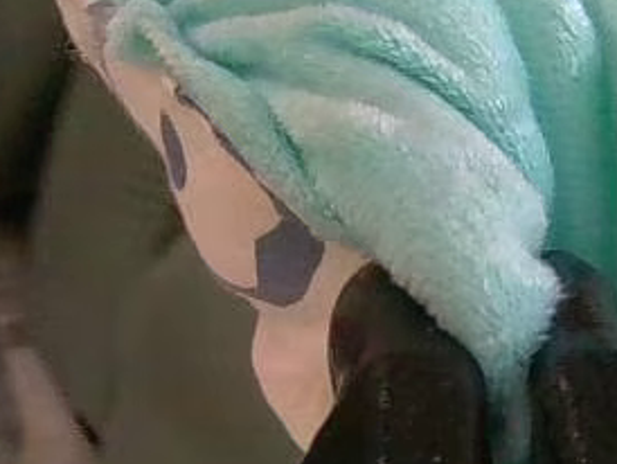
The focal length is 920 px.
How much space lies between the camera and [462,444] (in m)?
0.07

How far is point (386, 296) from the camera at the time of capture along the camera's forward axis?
0.09 m

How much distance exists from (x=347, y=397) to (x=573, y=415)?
1.8 cm

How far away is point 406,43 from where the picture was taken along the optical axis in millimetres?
98

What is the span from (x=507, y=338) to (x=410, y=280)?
0.01 meters

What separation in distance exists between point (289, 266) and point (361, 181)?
24mm

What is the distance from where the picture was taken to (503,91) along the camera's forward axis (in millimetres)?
100

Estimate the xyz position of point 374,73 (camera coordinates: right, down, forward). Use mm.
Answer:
(7, -17, 98)

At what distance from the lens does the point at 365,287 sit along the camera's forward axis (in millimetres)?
88

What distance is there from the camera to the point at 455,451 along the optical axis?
65mm

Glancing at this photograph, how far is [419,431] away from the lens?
0.219ft

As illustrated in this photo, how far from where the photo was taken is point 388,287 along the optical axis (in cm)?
8.6

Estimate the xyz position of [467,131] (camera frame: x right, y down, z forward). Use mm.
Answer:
(16, -10, 93)

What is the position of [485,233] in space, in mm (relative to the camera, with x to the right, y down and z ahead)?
(16, 0, 82)

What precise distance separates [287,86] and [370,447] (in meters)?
0.05

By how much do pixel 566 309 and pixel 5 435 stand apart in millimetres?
926

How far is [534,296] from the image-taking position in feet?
0.26

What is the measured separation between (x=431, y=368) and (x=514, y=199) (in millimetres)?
24
